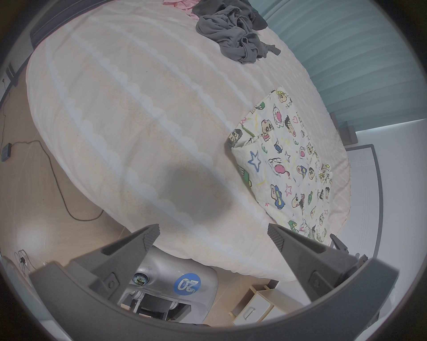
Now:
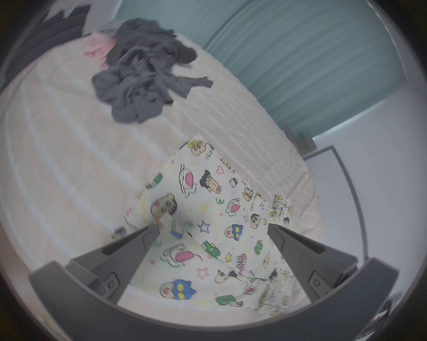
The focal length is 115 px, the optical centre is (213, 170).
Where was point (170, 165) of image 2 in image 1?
[268, 100]
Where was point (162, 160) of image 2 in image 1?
[263, 95]
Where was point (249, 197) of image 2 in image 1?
[310, 152]
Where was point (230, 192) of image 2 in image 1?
[301, 140]
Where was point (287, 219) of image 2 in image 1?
[328, 189]
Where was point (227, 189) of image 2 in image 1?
[299, 136]
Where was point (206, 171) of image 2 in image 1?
[287, 116]
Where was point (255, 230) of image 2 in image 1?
[311, 181]
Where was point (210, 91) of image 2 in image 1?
[278, 58]
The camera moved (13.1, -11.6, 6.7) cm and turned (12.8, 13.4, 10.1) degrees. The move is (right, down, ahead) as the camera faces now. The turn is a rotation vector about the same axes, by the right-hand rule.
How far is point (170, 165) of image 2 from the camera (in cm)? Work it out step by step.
In image 1: (268, 100)
Lens distortion: too large to triangulate
Depth ~ 22.4 cm
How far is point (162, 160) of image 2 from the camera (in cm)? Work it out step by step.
In image 1: (263, 95)
Lens distortion: too large to triangulate
Depth ~ 22.0 cm
